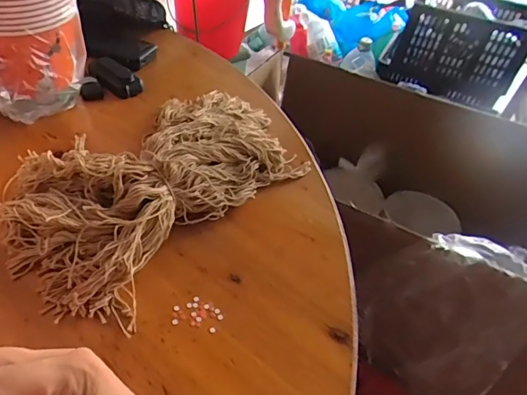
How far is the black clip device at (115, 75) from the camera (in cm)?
74.4
